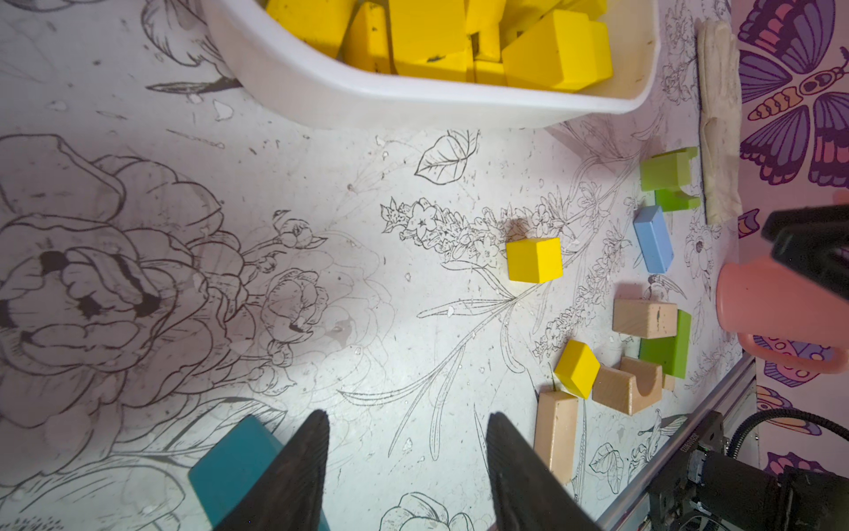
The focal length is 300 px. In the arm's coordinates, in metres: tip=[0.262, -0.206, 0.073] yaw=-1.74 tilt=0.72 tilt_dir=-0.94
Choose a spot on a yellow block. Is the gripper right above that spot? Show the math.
Yellow block: at (367, 41)
Where the gripper would land: (343, 370)
Gap right in the image ≈ -0.003 m
Gap up in the image ≈ 0.135 m
Image right, in the arm's axes = (cos(yaw), sin(yaw)) = (cos(-1.74), sin(-1.74)) = (-0.168, -0.986)
Image up, in the arm's axes = (-sin(yaw), cos(yaw)) = (0.986, -0.168)
Move = gap right · image right + gap up · image up = -0.003 · (-0.168, -0.986) + 0.135 · (0.986, -0.168) = (0.134, -0.020) m
Target = tip + move = (0.262, -0.206) + (0.134, -0.020) = (0.396, -0.226) m
Distance to move = √(0.134² + (-0.020)²) = 0.135 m
Lined up (within 0.02 m)? 0.135 ≥ 0.02, so no
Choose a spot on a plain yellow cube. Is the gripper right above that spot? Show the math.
Plain yellow cube: at (535, 259)
Where the gripper would land: (343, 370)
Gap right in the image ≈ 0.117 m
Gap up in the image ≈ 0.053 m
Image right, in the arm's axes = (cos(yaw), sin(yaw)) = (cos(-1.74), sin(-1.74)) = (-0.168, -0.986)
Image up, in the arm's axes = (-sin(yaw), cos(yaw)) = (0.986, -0.168)
Move = gap right · image right + gap up · image up = 0.117 · (-0.168, -0.986) + 0.053 · (0.986, -0.168) = (0.033, -0.124) m
Target = tip + move = (0.262, -0.206) + (0.033, -0.124) = (0.295, -0.330) m
Distance to move = √(0.033² + (-0.124)²) = 0.128 m
Lined up (within 0.02 m)? 0.128 ≥ 0.02, so no
